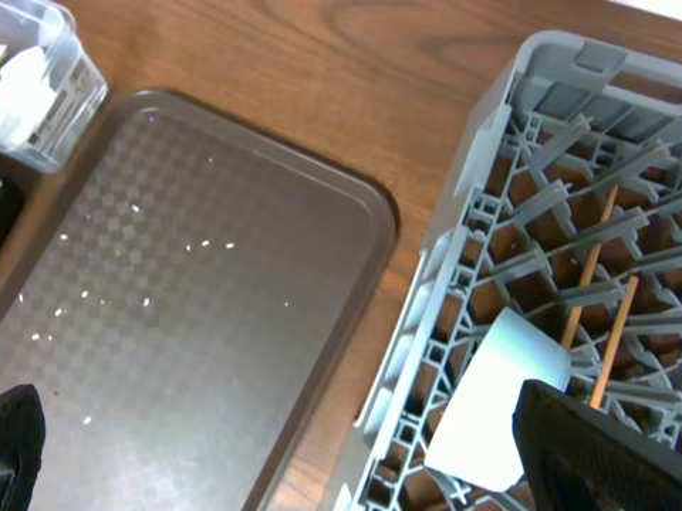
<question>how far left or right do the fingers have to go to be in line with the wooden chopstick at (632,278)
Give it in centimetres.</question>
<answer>27.4 cm right</answer>
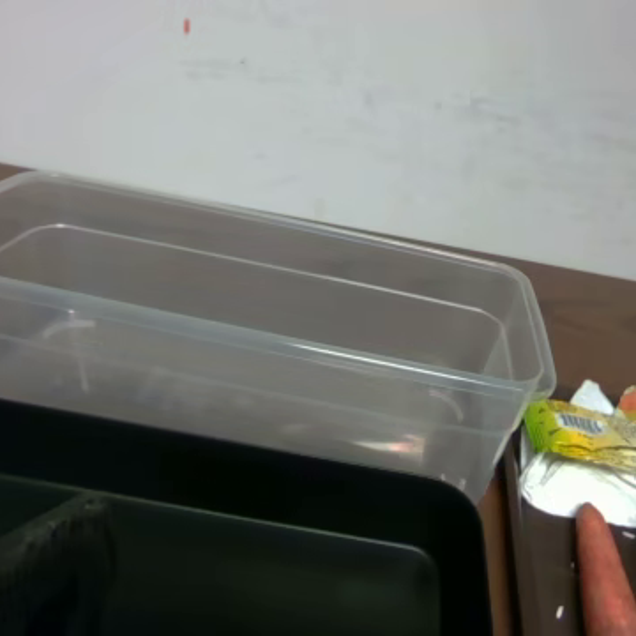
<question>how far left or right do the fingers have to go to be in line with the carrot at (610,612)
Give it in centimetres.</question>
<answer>9.8 cm right</answer>
